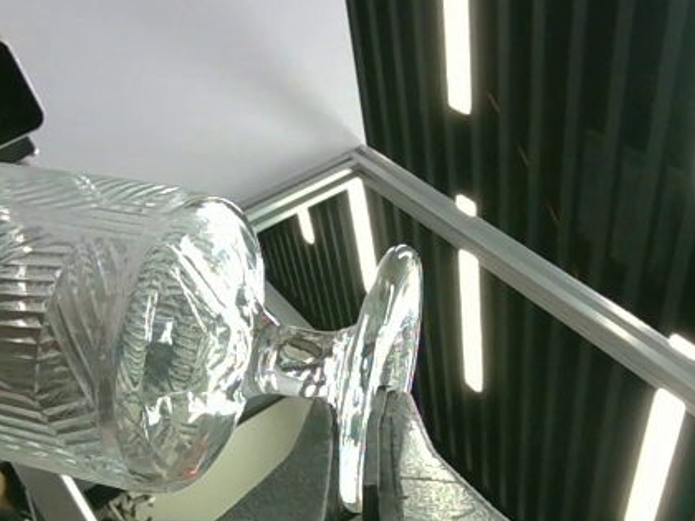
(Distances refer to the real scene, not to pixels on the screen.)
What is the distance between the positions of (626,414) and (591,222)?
772 mm

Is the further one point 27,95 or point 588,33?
point 588,33

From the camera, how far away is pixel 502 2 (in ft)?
7.201

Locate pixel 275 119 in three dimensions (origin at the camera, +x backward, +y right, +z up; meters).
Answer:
(-0.852, -0.083, 0.163)

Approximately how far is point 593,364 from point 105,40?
7.483ft

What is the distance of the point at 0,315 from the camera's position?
5.60 inches

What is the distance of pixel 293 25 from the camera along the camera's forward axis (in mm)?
806

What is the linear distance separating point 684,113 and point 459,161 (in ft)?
3.271

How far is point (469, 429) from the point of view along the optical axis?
365.3 centimetres

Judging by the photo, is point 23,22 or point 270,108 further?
point 270,108

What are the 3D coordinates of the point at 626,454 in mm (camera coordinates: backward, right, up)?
(-2675, 1076, -746)

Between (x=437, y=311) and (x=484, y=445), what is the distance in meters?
0.779

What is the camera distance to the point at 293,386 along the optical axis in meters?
0.144

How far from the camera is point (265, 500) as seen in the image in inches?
3.55

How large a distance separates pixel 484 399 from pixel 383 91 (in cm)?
150.3

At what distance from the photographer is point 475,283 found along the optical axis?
9.806ft

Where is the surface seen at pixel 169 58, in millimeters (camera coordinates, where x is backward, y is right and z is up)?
(-748, -180, 204)

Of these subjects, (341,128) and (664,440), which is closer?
(341,128)

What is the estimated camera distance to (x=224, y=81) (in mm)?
793

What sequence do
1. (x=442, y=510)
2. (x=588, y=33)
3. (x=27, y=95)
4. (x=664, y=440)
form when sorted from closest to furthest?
(x=442, y=510) → (x=27, y=95) → (x=588, y=33) → (x=664, y=440)

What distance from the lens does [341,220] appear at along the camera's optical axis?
13.189ft

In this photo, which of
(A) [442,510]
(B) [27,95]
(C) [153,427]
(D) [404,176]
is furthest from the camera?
(D) [404,176]

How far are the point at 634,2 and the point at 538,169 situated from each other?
0.671 meters
